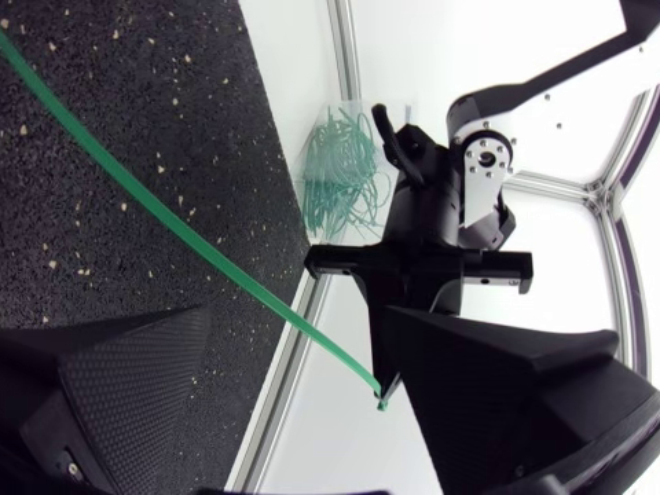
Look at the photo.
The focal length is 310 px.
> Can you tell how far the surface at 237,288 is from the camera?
about 12.6 in
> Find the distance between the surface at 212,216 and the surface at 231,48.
about 6.0 in
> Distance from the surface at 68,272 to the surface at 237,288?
about 8.0 in
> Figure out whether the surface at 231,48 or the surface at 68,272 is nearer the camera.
the surface at 68,272
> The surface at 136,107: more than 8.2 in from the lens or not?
no
